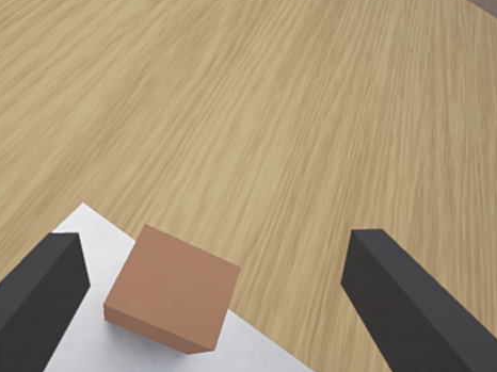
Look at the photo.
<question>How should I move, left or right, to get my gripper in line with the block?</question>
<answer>Left</answer>
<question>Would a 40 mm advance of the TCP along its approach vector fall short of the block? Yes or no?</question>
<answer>Yes</answer>
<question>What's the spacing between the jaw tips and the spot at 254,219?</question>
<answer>198 mm</answer>
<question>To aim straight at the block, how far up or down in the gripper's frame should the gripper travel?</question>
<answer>59 mm down</answer>
